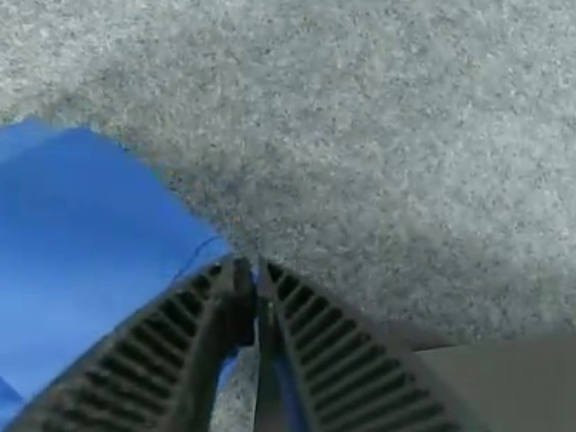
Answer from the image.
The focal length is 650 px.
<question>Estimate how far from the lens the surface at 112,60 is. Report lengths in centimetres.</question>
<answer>28.5</answer>
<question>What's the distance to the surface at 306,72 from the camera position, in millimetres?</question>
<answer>292</answer>
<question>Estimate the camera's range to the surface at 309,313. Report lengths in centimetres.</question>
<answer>11.6</answer>
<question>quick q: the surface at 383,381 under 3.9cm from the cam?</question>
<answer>No.</answer>
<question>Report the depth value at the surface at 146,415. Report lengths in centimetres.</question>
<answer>9.1</answer>
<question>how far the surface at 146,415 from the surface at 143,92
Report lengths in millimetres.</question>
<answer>216</answer>
